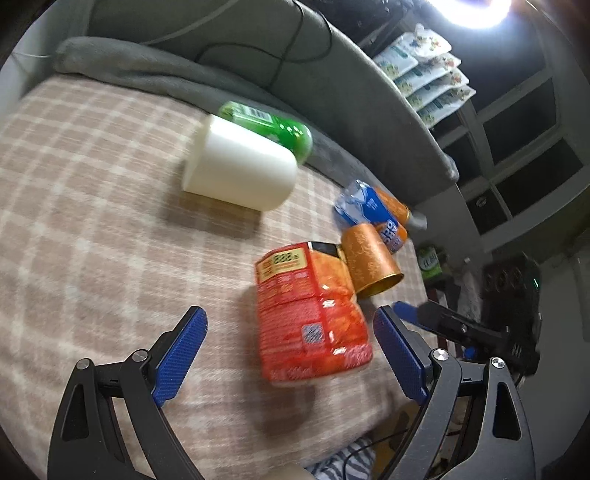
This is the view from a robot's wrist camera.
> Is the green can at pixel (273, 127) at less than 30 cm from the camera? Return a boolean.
True
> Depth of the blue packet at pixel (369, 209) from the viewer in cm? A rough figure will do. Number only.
31
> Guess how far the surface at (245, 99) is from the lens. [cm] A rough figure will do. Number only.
26
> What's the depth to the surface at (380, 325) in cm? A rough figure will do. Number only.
10
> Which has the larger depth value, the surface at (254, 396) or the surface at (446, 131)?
surface at (446, 131)
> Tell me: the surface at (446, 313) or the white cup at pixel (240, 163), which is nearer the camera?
surface at (446, 313)
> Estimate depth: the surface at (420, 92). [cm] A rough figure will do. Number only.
42
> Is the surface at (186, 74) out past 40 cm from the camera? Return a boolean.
False
